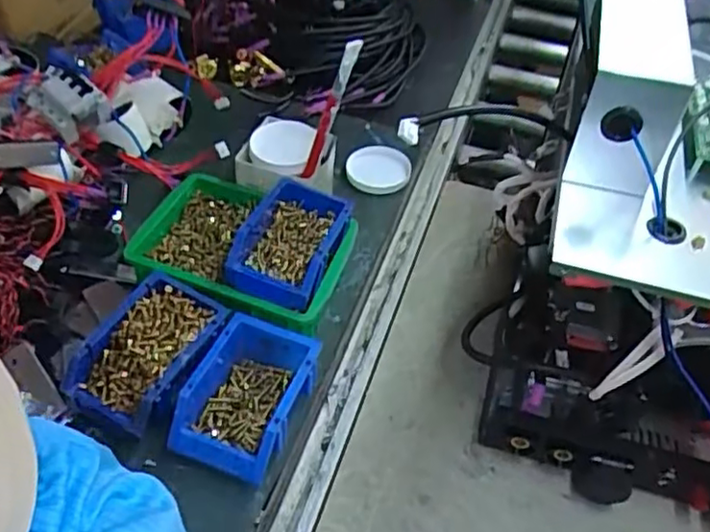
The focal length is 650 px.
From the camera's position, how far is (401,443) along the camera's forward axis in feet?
2.454

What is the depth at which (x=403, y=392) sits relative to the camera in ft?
2.637

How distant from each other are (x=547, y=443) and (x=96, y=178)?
26.82 inches

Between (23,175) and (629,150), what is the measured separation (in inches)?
27.47

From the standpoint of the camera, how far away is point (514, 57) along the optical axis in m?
1.599

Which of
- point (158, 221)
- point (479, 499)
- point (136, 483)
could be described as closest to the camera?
point (136, 483)

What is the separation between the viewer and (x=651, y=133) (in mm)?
516

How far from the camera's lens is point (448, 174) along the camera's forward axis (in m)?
1.151

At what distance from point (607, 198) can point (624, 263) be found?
0.067 m

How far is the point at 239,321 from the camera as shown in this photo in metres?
0.739

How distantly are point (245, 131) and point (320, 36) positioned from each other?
15.95 inches

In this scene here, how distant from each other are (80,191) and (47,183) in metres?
0.040

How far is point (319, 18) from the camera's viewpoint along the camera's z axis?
4.237 feet

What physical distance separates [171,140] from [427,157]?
0.451 meters

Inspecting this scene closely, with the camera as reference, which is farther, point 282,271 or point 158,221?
point 158,221

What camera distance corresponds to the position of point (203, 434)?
2.238 feet

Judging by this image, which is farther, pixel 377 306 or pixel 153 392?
pixel 377 306

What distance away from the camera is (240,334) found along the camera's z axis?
746 millimetres

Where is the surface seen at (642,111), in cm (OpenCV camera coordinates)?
(22.5, -12.1, 50.7)

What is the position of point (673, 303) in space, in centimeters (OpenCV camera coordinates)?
(26.4, 3.2, 53.8)

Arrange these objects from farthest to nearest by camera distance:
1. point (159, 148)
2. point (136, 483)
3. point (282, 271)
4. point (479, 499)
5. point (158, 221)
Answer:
point (159, 148), point (158, 221), point (282, 271), point (479, 499), point (136, 483)

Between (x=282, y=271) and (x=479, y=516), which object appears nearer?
(x=479, y=516)

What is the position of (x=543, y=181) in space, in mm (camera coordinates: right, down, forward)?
(204, -91, 703)
